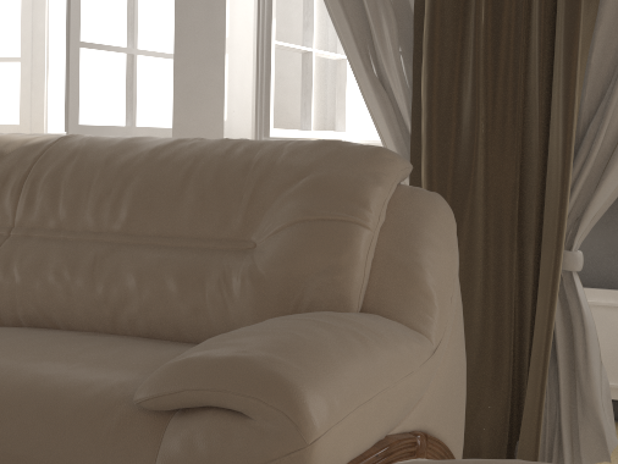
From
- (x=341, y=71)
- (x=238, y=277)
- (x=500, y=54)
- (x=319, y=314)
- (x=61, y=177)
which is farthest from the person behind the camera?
(x=341, y=71)

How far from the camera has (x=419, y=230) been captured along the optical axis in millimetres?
2395

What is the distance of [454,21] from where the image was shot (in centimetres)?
284

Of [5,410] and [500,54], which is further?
[500,54]

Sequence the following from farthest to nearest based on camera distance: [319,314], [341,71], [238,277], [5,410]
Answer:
[341,71]
[238,277]
[319,314]
[5,410]

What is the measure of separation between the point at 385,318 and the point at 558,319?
793mm

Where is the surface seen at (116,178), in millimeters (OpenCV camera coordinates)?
(-447, -125, 2556)

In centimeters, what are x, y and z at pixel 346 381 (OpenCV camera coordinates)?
(6, 25, 183)

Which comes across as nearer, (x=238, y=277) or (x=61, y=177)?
(x=238, y=277)

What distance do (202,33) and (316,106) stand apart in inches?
20.9

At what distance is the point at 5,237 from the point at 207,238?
527 mm

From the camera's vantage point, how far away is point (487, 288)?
2892mm

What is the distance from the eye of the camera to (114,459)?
1806 mm

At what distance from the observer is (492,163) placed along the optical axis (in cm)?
287

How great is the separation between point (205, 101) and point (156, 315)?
1.46m

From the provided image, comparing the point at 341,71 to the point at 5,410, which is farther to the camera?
the point at 341,71

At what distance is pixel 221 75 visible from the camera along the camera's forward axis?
365 cm

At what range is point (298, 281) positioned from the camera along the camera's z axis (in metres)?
2.26

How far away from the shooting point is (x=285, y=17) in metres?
3.94

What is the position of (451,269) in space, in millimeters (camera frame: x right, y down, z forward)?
(320, 83, 2423)

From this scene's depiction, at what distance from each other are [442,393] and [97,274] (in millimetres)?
806

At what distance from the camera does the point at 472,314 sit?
2857 mm

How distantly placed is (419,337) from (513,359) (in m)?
0.78
